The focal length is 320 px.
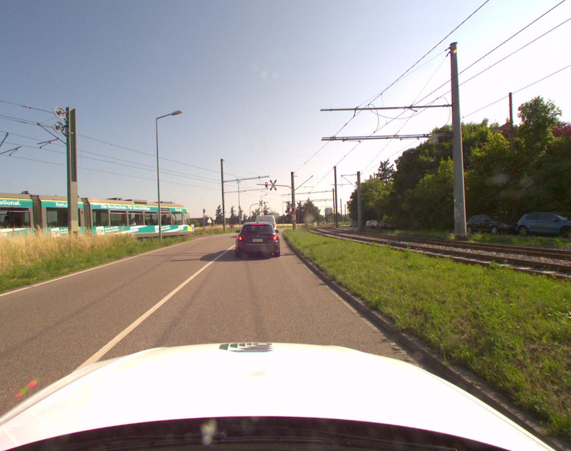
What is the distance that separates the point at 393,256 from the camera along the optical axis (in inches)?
366

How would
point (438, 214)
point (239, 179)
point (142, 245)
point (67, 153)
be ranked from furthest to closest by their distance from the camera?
1. point (239, 179)
2. point (438, 214)
3. point (142, 245)
4. point (67, 153)

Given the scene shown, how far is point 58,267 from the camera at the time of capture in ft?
32.0

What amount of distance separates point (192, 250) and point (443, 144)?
37.5m

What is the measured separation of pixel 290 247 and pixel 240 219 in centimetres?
3956

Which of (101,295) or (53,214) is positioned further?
(53,214)

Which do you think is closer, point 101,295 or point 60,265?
point 101,295

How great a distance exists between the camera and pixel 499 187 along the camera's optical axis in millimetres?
30998

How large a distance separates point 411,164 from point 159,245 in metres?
34.5

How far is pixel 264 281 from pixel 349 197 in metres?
66.9

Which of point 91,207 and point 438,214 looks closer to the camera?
point 91,207

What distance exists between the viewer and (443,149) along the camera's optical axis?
43.1m

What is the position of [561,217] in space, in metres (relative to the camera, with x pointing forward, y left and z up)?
(20.16, -14.95, 0.45)

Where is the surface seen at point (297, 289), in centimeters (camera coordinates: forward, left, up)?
(714, -21, -137)

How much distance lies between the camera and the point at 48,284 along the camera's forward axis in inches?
287

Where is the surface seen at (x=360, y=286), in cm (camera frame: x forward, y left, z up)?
(653, -138, -116)

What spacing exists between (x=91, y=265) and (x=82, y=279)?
286 centimetres

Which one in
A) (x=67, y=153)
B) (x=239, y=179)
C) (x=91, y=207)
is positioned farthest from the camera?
(x=239, y=179)

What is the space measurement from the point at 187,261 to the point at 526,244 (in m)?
13.9

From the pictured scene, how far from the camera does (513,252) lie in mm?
12110

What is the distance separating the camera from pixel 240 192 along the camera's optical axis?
45.5m

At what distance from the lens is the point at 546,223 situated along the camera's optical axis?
2080 centimetres

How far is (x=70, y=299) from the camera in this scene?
598 cm
